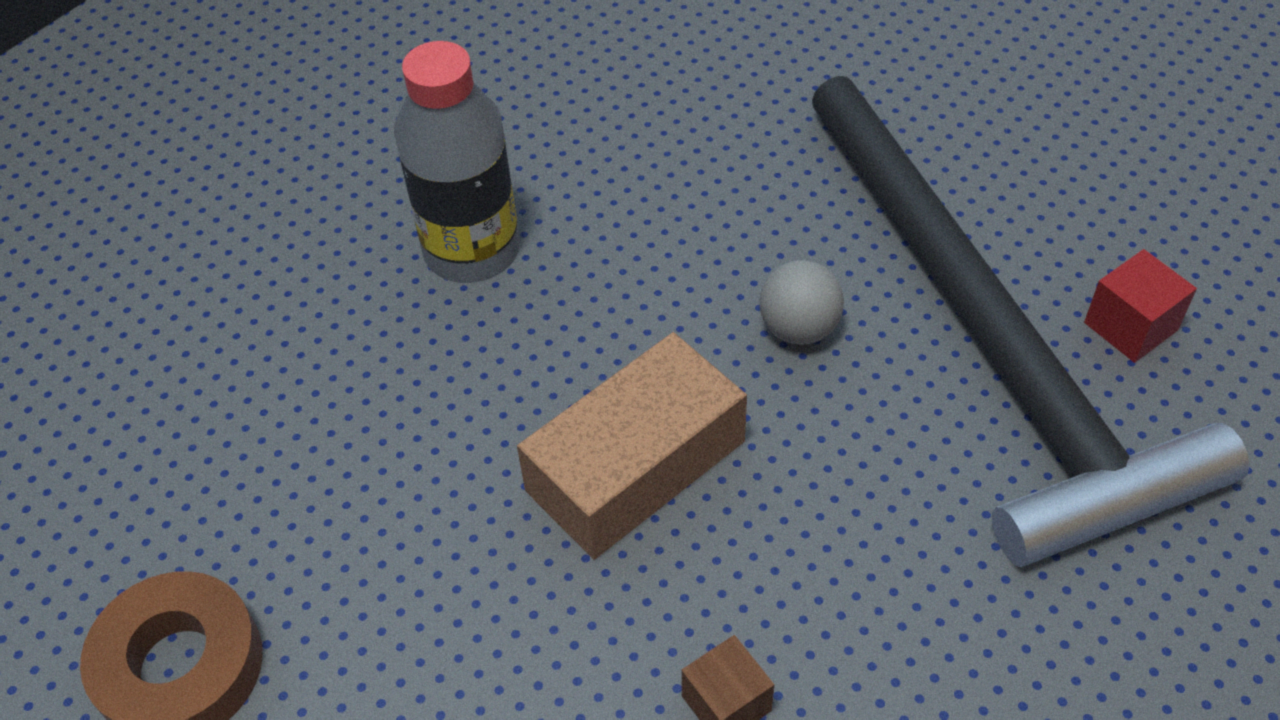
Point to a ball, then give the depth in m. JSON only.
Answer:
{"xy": [801, 302], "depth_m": 0.639}

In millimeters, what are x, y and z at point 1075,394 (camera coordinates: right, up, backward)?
(193, -15, -616)

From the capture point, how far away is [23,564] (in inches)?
23.99

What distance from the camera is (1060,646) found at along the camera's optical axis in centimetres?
57.1

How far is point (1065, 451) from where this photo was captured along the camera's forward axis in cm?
60.8

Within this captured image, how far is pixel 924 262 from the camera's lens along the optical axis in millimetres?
682

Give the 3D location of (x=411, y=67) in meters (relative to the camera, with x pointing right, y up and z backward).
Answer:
(-0.101, 0.130, -0.616)

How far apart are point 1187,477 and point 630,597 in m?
0.242

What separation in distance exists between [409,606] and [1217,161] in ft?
1.561

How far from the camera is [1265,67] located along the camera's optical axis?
2.544 feet

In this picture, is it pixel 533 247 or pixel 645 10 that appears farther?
pixel 645 10

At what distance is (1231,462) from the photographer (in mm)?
595

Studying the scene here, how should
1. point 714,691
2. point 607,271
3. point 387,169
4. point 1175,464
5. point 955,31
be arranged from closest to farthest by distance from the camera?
point 714,691 < point 1175,464 < point 607,271 < point 387,169 < point 955,31

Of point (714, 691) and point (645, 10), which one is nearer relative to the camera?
point (714, 691)

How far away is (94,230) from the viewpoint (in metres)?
0.729

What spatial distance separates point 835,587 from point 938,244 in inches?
7.26

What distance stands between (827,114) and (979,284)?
141mm

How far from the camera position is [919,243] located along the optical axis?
26.85 inches
